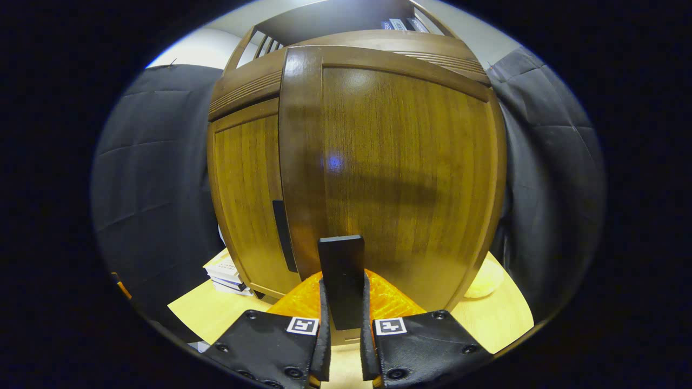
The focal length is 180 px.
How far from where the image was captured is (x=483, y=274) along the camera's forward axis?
35.4 centimetres

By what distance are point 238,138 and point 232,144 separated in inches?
0.90

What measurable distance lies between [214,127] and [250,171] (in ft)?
0.53

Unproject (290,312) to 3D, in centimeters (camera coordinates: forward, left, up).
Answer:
(7.4, 3.2, -7.2)

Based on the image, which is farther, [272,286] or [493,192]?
[272,286]

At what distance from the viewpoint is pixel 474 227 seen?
19.6 centimetres

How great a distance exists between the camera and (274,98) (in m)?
0.22

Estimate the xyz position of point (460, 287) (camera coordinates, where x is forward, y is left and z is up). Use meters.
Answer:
(0.232, -0.210, -0.187)

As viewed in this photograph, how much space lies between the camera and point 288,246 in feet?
0.84

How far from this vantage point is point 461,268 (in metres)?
0.22

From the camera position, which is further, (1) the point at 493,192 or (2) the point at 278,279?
(2) the point at 278,279

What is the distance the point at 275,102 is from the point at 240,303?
2.129ft

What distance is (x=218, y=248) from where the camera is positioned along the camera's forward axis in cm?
82.5

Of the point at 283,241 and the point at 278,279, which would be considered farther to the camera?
the point at 278,279

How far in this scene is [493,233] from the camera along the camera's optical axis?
0.19 meters

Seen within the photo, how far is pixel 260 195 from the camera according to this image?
281 mm

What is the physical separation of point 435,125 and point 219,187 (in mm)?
410
